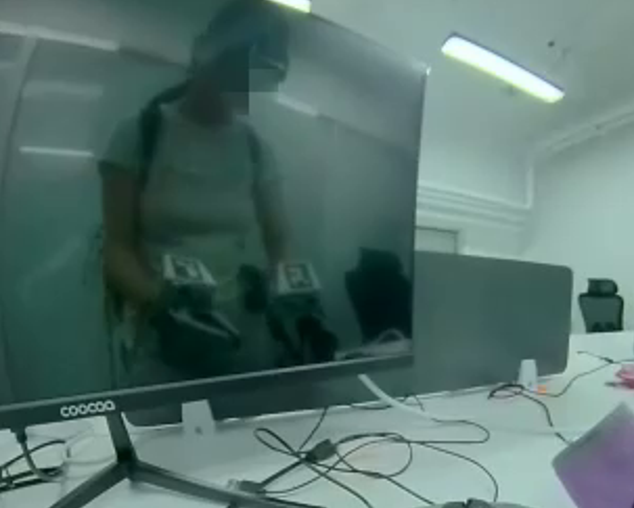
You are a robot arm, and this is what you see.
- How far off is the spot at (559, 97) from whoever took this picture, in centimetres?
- 218.9 centimetres
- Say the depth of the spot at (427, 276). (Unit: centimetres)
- 47.4 centimetres
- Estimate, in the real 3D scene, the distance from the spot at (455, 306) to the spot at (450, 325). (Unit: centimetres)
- 3.2 centimetres
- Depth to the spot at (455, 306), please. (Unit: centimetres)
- 47.4 centimetres
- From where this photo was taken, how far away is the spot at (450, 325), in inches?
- 18.5 inches
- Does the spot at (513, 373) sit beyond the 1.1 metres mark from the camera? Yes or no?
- no
